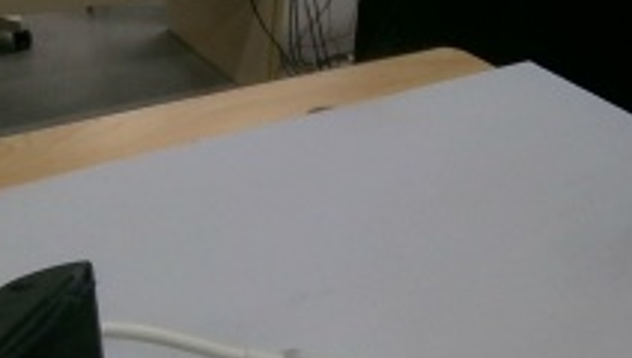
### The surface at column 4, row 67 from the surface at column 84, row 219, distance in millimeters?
1697 mm

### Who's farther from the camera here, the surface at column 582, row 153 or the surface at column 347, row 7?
the surface at column 347, row 7

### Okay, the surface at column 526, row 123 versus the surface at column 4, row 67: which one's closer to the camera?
the surface at column 526, row 123

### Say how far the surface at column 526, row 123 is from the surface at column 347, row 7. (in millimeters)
1425 mm

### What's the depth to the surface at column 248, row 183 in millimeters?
442 mm

